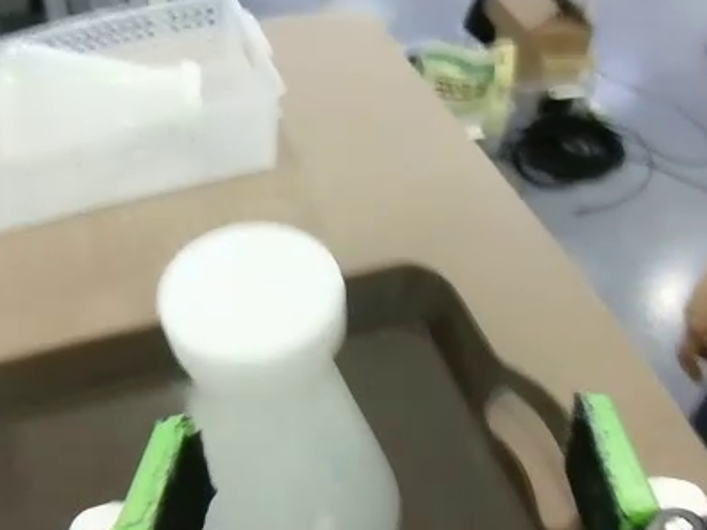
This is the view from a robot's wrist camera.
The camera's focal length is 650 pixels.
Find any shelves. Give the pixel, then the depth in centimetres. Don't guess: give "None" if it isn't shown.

None

